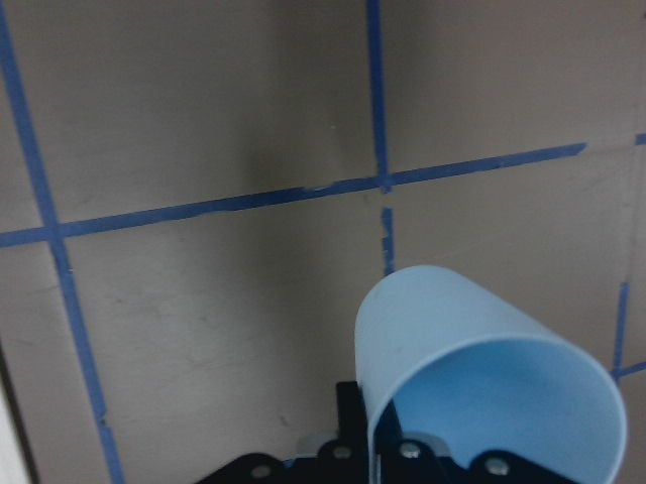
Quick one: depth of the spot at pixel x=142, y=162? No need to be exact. 32 centimetres.
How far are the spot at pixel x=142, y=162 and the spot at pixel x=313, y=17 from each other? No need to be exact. 15 centimetres.
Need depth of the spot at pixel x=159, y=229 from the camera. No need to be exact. 34 centimetres.
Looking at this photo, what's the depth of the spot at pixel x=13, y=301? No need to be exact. 33 centimetres.
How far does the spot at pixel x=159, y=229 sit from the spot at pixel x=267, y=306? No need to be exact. 10 centimetres.
